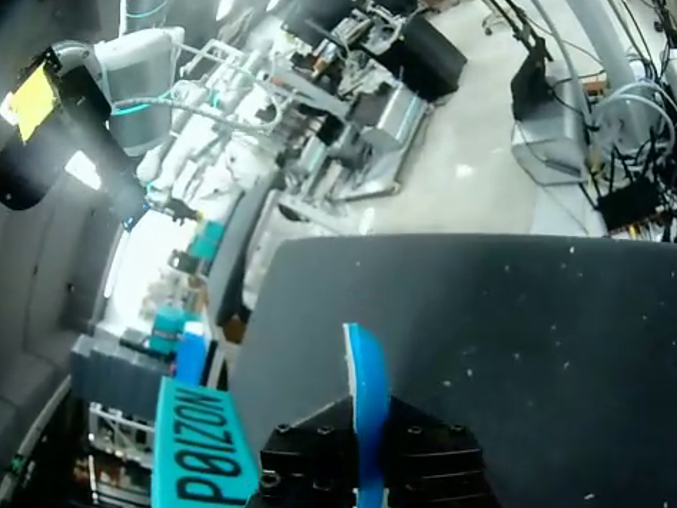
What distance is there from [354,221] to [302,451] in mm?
2036

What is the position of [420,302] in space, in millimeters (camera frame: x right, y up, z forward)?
(66, -39, 237)

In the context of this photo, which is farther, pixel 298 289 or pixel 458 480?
pixel 298 289

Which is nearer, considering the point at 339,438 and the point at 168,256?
the point at 339,438

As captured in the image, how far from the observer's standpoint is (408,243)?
283 mm

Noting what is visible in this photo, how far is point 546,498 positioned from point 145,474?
418.9 cm

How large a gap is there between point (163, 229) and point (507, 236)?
523.8cm

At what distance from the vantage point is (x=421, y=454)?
0.065m

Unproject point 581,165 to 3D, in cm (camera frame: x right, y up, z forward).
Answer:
(68.4, 28.8, 64.0)

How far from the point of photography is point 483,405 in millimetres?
150

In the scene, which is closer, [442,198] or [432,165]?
[442,198]

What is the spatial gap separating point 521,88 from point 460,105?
1.112 m

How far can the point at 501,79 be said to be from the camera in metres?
1.365

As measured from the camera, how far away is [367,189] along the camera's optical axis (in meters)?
1.940

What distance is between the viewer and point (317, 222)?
1382 mm

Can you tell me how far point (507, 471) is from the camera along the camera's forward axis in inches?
4.52

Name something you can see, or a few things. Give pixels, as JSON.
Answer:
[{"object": "thin blue insole", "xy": [362, 369]}]

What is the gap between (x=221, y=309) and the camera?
1.161 metres
